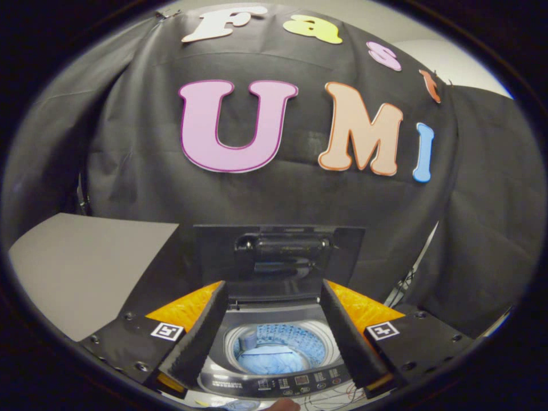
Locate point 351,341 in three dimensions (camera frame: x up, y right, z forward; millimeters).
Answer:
(-75, 37, 61)

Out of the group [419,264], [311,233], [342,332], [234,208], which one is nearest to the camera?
[342,332]

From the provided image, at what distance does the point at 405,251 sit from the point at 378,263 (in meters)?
0.179

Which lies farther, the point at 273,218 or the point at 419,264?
the point at 419,264

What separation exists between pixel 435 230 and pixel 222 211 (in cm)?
112.2

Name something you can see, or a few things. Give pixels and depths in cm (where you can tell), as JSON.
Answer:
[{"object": "drum", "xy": [283, 345], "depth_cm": 43.4}, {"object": "control panel", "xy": [298, 381]}, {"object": "washing machine", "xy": [275, 377]}, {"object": "lid", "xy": [279, 260], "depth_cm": 36.7}]

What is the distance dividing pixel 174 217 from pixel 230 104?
1.340ft

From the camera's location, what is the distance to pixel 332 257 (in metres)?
0.388

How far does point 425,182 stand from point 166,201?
1.025 metres

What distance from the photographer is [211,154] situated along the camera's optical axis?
471 millimetres

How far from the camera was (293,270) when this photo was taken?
0.384m

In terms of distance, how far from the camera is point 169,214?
0.508 meters

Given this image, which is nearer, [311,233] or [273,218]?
[311,233]

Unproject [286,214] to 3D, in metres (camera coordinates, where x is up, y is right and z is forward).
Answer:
(-0.033, 0.039, 0.572)

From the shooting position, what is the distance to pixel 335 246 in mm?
380

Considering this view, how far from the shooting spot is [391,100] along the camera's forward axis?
488 mm

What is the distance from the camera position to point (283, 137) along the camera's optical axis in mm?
485

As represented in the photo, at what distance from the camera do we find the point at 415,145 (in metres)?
0.572
